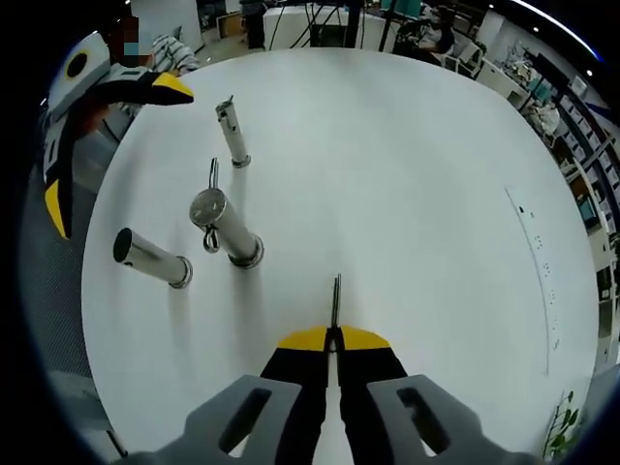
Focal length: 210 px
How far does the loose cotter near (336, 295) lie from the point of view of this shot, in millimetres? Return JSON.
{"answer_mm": 134}
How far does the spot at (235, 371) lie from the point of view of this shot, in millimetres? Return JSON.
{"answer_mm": 109}
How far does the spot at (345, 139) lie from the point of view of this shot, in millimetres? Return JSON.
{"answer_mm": 192}
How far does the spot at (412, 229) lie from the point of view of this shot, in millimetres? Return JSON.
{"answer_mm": 158}
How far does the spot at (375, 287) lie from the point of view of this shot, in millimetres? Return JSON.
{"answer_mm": 139}
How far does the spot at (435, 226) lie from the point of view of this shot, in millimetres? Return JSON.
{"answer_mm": 162}
